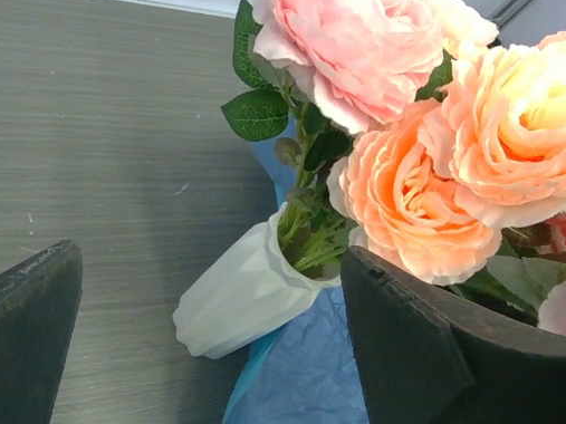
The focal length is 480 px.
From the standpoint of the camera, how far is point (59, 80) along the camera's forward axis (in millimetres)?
591

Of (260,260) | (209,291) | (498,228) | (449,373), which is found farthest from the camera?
(209,291)

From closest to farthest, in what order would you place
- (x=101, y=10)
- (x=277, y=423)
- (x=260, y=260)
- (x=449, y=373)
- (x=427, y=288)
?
(x=449, y=373)
(x=427, y=288)
(x=260, y=260)
(x=277, y=423)
(x=101, y=10)

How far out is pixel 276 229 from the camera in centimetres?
35.7

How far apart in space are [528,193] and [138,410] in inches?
16.83

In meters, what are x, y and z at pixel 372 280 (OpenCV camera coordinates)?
(0.021, 0.017, 0.122)

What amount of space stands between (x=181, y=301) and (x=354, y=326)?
16.18 inches

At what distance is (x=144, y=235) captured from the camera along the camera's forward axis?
0.55 m

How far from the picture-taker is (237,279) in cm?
40.0

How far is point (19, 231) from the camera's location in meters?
0.49

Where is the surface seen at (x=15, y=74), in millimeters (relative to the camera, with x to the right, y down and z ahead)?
(-339, -175, 565)

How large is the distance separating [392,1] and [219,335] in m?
0.37

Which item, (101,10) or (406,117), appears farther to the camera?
(101,10)

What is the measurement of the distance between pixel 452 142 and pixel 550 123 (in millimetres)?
29

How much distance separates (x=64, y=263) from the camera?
12.5 centimetres

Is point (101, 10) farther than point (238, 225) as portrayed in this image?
Yes

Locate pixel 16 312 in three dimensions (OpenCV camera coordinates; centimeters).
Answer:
(-5.6, 2.1, 9.5)

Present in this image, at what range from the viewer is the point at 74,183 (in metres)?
0.54

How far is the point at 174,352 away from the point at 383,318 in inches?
17.40

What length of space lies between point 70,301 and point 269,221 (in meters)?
0.24

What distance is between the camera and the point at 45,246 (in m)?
0.49

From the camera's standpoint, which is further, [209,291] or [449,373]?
[209,291]

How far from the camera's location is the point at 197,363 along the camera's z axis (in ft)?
1.70
